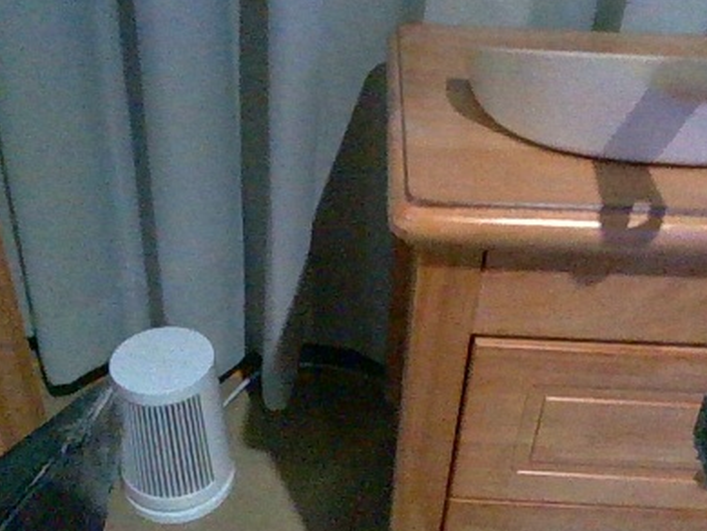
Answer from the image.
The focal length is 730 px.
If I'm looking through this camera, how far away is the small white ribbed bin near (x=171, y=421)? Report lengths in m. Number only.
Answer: 0.613
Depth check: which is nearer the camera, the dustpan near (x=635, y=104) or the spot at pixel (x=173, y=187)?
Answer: dustpan near (x=635, y=104)
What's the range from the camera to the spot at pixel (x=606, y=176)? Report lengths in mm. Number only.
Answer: 411
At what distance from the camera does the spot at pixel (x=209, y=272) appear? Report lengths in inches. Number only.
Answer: 34.5
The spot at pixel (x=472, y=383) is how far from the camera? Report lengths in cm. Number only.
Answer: 43.5
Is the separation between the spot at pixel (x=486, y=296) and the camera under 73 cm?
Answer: yes
